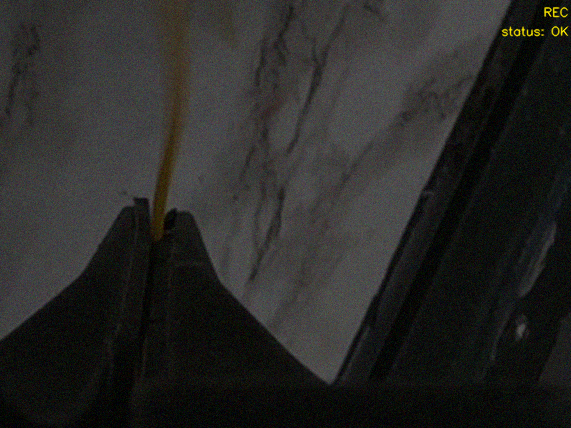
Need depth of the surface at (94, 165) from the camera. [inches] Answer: 8.0 inches
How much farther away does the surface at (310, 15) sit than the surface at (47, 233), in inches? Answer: 1.4 inches
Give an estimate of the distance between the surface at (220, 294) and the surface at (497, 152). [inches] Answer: 10.1 inches
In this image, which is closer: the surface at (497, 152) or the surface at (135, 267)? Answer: The surface at (135, 267)
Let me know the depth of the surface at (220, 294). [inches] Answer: 4.2 inches
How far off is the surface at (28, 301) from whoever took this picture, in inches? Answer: 8.1 inches
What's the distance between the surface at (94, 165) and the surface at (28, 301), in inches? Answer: 1.5 inches
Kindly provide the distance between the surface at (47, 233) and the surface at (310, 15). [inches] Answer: 3.8 inches
